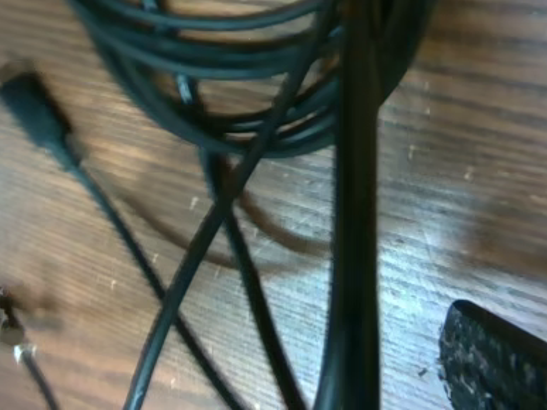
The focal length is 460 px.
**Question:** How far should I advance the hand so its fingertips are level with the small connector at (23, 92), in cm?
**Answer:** Close to 7.3cm.

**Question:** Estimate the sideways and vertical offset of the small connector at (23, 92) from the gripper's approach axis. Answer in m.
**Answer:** Move 0.066m left and 0.027m up.

